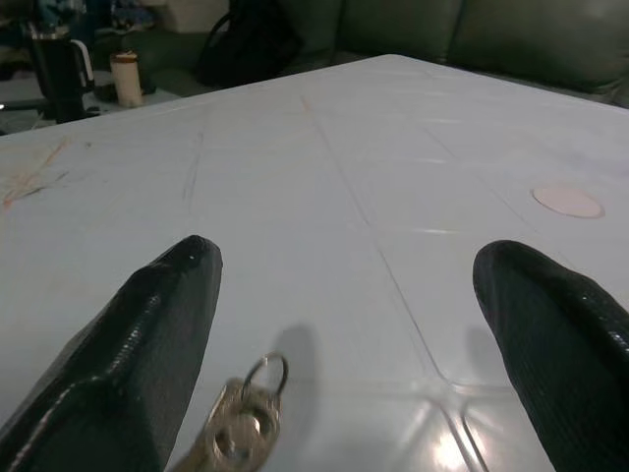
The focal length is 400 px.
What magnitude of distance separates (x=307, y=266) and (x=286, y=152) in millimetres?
152

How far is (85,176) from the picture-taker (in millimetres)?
278

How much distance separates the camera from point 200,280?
86mm

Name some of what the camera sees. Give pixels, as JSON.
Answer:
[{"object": "key ring", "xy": [263, 374]}]

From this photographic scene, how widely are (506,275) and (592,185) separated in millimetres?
308

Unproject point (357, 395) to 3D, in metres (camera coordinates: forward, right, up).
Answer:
(0.150, 0.016, -0.061)

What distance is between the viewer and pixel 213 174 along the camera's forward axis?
0.293 metres

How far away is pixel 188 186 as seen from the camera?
10.86 inches

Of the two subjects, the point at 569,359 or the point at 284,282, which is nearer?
the point at 569,359

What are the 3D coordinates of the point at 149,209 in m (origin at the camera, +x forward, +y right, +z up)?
(0.247, -0.102, 0.014)

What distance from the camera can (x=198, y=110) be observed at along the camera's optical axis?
413 millimetres

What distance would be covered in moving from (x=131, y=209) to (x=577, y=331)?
9.48 inches

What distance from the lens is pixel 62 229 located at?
22.5 cm

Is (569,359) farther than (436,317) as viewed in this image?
No

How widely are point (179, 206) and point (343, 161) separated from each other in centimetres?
14.1

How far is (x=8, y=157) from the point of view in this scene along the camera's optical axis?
295mm

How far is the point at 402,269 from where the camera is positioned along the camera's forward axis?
8.49 inches
